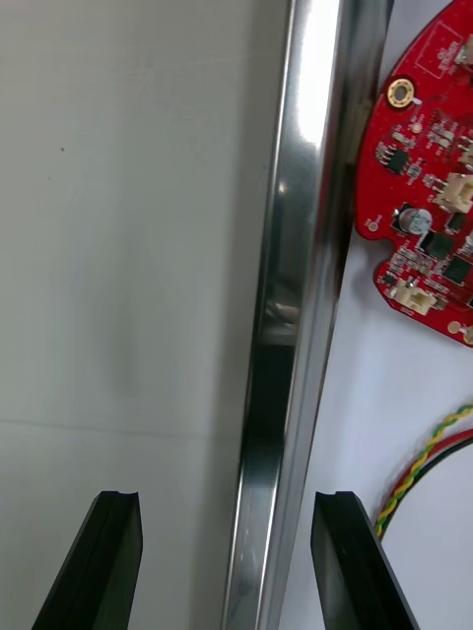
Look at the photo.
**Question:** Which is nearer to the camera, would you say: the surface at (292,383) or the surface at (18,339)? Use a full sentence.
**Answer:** In this photo, of the surface at (292,383) and the surface at (18,339), the one closer to the camera is the surface at (292,383).

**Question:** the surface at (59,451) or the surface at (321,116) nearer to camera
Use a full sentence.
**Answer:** In the depth comparison of the surface at (59,451) and the surface at (321,116), the closer one is the surface at (321,116).

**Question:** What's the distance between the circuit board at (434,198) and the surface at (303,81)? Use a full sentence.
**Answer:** Between the circuit board at (434,198) and the surface at (303,81), the distance is 4.5 cm.

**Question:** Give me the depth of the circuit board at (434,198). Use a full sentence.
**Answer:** The depth of the circuit board at (434,198) is 9.6 cm.

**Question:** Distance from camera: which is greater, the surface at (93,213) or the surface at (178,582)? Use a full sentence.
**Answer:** Between the surface at (93,213) and the surface at (178,582), the more distant from the lens is the surface at (178,582).

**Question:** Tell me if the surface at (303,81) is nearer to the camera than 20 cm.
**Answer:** yes

